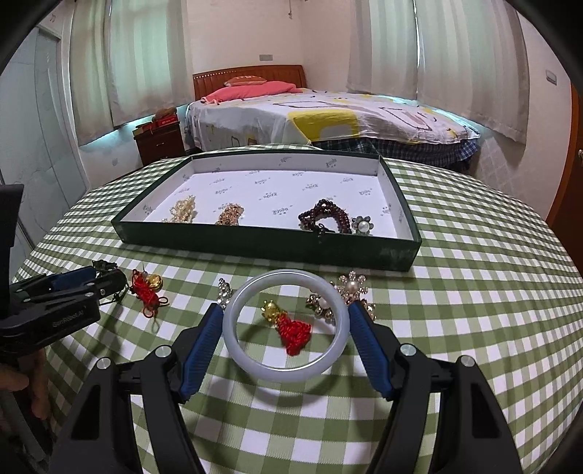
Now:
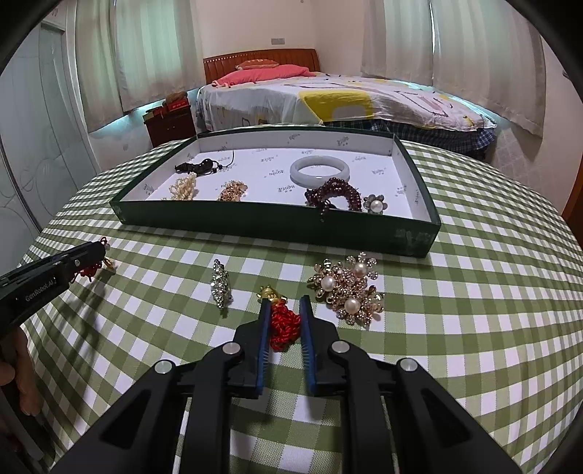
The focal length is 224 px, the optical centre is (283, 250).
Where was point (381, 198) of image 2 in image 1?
[368, 219]
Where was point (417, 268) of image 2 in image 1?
[401, 281]
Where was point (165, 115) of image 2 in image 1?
[154, 131]
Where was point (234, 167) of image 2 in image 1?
[230, 189]
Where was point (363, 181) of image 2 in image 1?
[351, 202]
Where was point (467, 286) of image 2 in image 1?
[448, 294]
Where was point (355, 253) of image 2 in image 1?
[345, 270]
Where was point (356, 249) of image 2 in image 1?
[347, 267]
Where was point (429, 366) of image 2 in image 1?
hidden
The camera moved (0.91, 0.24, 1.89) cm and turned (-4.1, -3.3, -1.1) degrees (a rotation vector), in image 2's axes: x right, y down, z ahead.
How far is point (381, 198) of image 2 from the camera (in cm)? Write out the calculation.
Same point in image 1: (368, 219)
Lens distortion: too large to triangulate
Estimated depth ≈ 17.7 cm
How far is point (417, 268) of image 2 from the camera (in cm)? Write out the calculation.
Same point in image 1: (401, 281)
Lens distortion: too large to triangulate
Estimated depth ≈ 14.3 cm
